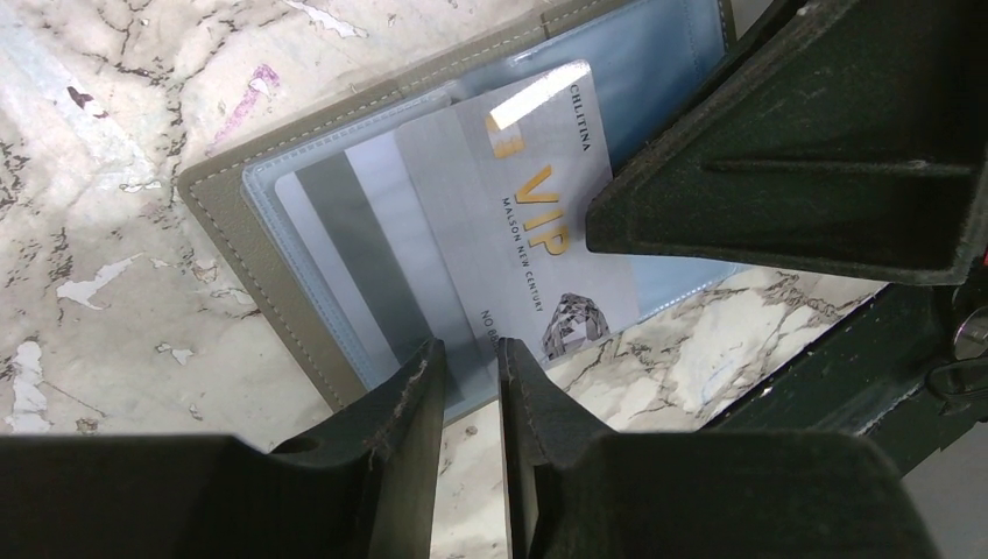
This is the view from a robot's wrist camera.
Prompt: Is the gap between the fingertips and the card holder seen at [649, 41] smaller than 20 centimetres?
Options: No | Yes
Response: Yes

Prompt: Tell me the distance from the camera to the thin silvery-white card seen at [509, 175].
Options: 9.0 centimetres | 14.2 centimetres
Response: 14.2 centimetres

Prompt: How far is the thin silvery-white card seen at [509, 175] laterally from where the fingertips are, in centimetres?
Response: 1.0 centimetres to the right

